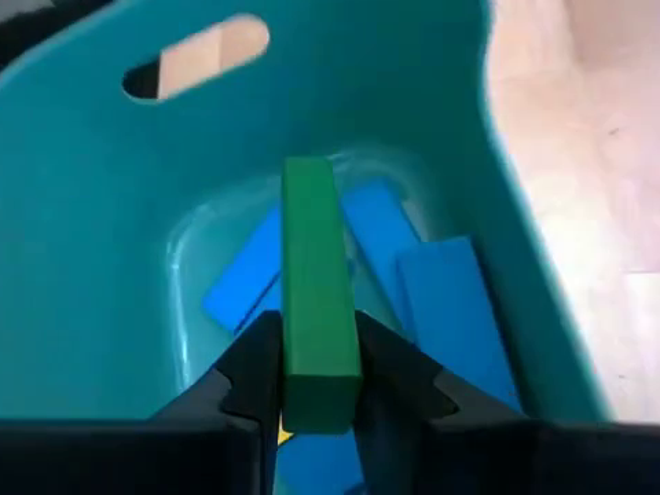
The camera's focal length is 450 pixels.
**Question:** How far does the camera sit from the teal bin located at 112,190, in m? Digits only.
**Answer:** 0.208

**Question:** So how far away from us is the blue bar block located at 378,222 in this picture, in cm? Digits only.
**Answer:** 20.1

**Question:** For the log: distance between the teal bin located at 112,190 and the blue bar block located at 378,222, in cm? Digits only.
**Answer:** 12.4

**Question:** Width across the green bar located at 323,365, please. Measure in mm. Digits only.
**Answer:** 14

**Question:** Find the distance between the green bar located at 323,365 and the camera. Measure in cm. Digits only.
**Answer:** 8.2

